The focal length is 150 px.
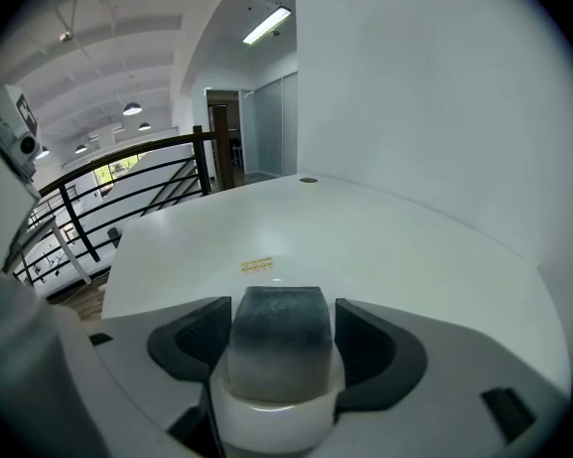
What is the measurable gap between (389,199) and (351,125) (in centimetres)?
26.3

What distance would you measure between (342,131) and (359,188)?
0.665ft

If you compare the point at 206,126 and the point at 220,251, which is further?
the point at 206,126

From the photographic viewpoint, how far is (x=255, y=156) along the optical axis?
4.544 meters

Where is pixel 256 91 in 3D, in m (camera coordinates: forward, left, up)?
(3.340, 0.821, 3.946)

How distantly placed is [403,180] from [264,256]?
431 millimetres

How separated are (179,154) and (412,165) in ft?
8.315

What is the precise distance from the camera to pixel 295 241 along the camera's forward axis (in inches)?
8.50

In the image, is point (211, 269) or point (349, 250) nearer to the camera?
point (211, 269)

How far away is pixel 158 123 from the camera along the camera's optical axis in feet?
11.689

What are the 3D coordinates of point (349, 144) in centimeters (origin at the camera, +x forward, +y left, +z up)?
(43.8, -20.9, 27.8)

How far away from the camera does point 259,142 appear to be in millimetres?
4216

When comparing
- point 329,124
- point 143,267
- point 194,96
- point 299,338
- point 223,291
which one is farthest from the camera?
point 194,96

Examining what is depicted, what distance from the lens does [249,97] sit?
343.7 cm

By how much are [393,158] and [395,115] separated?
0.392ft

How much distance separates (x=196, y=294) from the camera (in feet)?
0.450

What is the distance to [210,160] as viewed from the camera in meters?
3.500

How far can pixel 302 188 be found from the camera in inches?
17.00

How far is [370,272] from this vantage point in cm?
16.4

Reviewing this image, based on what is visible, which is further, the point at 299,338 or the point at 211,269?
the point at 211,269

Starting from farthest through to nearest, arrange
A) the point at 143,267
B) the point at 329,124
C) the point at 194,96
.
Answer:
the point at 194,96 > the point at 329,124 > the point at 143,267

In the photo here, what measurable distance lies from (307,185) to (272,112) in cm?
411.1

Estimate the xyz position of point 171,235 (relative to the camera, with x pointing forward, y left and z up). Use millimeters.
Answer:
(225, 204, -13)
